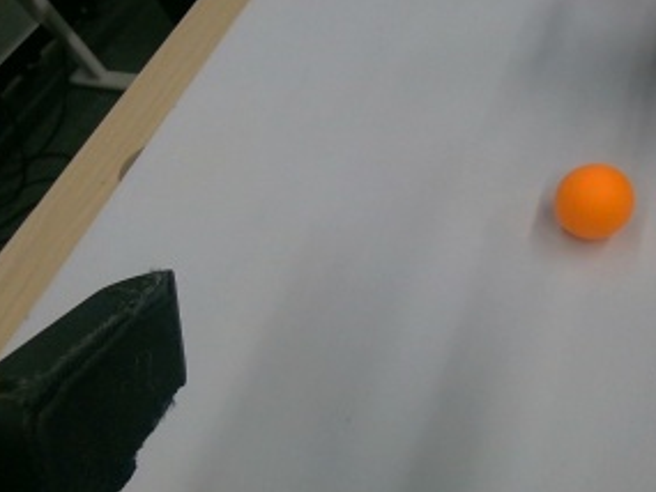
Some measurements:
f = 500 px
[INFO] width (the small orange ball located at (595, 194)): 0.037m.
